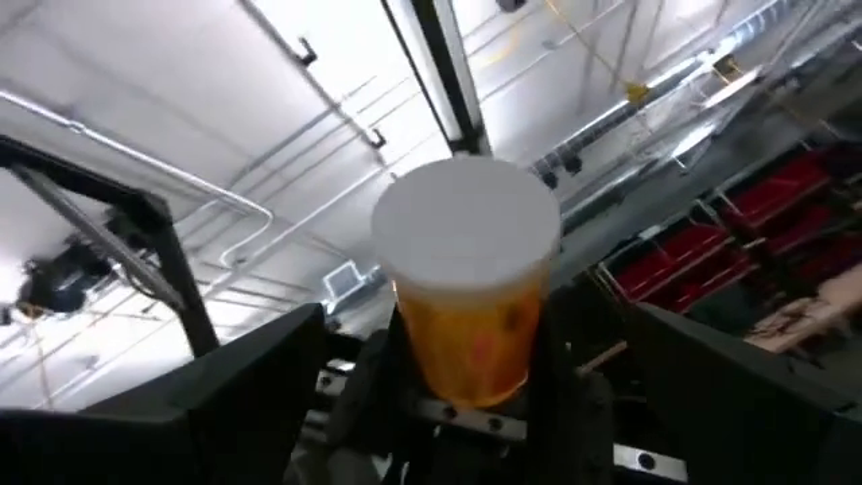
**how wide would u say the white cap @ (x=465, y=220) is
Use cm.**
4.5

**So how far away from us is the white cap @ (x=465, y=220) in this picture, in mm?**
105

